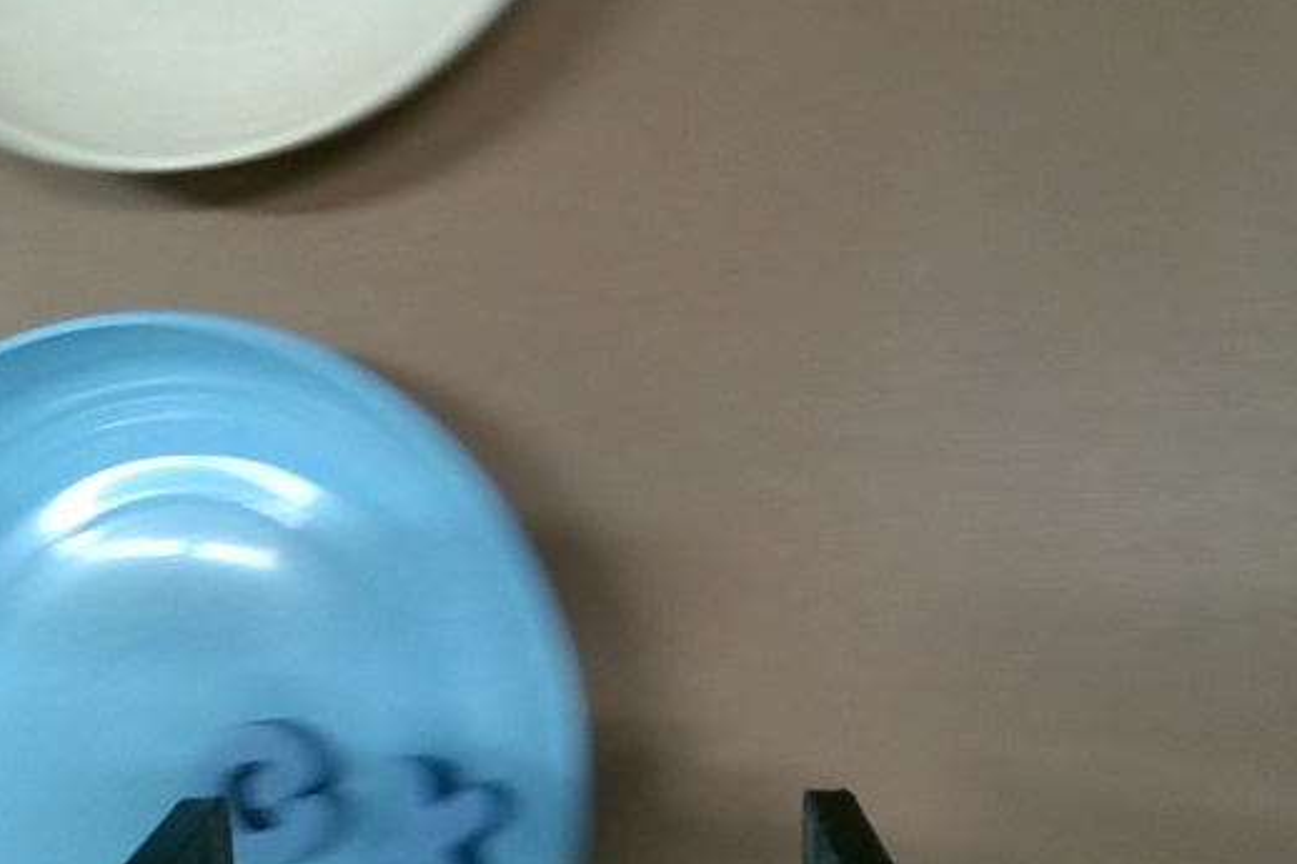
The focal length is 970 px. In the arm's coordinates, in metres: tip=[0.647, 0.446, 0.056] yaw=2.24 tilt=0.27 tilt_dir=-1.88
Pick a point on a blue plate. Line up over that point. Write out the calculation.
Blue plate: at (146, 562)
Going straight down, the gripper lands at: (561, 759)
Offset right in the image ≈ -0.108 m
Offset up in the image ≈ 0.042 m
Image right, in the arm's axes = (cos(yaw), sin(yaw)) = (cos(2.24), sin(2.24)) = (-0.620, 0.784)
Image up, in the arm's axes = (-sin(yaw), cos(yaw)) = (-0.784, -0.620)
Move = offset right · image right + offset up · image up = -0.108 · (-0.620, 0.784) + 0.042 · (-0.784, -0.620) = (0.034, -0.111) m
Target = tip + move = (0.647, 0.446) + (0.034, -0.111) = (0.681, 0.335) m
Distance to move = √(0.034² + (-0.111)²) = 0.116 m
Lined up to begin with (within 0.02 m)? 0.116 ≥ 0.02, so no
